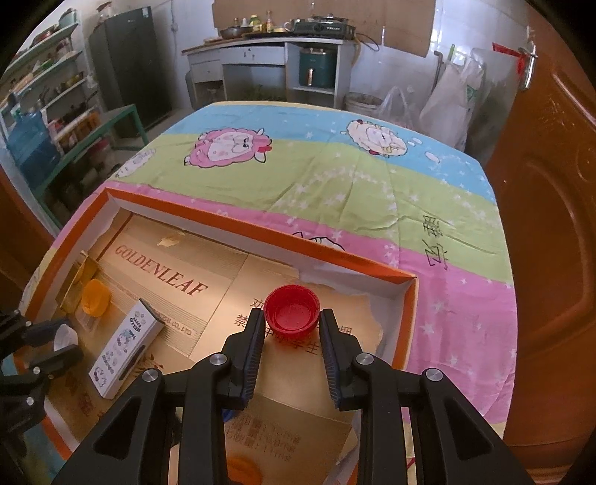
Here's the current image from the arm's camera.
more distant: the spot at [170, 169] or the spot at [345, 283]: the spot at [170, 169]
the spot at [376, 80] distance from viewpoint: 123cm
deeper object, the spot at [395, 310] vs the spot at [238, 186]: the spot at [238, 186]
the spot at [398, 360] z-depth: 10cm
true distance the spot at [141, 366] to the spot at [345, 283]: 15cm
camera range to the spot at [141, 366]: 11cm
